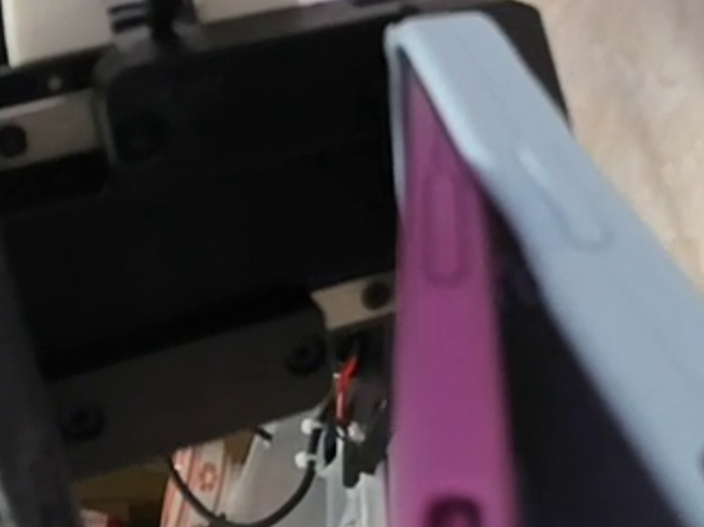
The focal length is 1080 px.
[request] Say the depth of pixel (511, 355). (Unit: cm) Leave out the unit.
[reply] 9.1
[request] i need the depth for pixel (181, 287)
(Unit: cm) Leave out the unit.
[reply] 18.2
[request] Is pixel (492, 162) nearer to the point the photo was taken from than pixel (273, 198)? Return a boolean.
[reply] True
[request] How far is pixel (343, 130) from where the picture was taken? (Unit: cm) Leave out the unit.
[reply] 17.3
